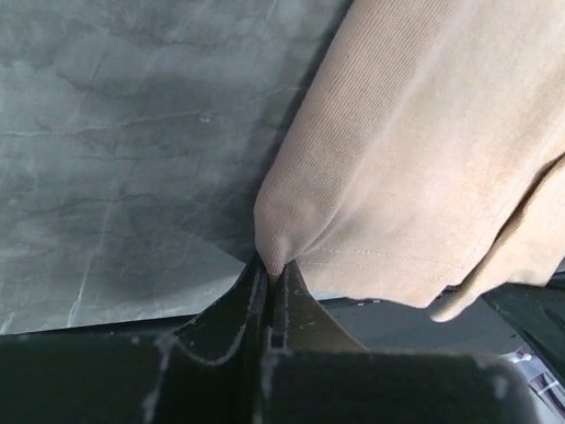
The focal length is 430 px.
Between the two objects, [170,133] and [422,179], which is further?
[422,179]

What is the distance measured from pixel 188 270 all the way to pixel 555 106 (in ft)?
0.465

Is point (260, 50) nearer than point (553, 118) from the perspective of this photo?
Yes

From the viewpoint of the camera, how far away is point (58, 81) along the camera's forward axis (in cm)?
8.3

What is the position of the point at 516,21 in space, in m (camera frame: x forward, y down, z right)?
(0.119, -0.054, 0.067)

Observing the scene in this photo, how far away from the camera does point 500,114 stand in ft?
0.474

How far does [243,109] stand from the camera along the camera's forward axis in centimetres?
10.5

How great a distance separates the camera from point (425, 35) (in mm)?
106

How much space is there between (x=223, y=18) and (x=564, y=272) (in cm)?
34.3

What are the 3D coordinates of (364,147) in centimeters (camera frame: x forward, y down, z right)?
(12.2, -1.8, 2.3)

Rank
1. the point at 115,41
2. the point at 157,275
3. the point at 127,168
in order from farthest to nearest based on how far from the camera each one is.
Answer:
the point at 157,275 > the point at 127,168 > the point at 115,41

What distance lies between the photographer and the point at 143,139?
0.328 feet

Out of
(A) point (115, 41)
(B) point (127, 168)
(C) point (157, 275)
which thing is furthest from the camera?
(C) point (157, 275)

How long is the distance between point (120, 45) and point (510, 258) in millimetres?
212

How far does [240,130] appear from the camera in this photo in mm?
109

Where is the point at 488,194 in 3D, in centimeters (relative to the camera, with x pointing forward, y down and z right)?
(17.3, -0.7, 8.5)

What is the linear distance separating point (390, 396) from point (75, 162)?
8.9 centimetres

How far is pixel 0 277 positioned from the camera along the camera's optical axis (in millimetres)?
111

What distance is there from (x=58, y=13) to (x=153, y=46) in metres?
0.017

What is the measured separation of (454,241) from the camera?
0.608 ft

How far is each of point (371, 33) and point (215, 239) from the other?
0.074m

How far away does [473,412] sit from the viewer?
30 millimetres

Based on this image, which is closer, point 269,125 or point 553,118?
point 269,125
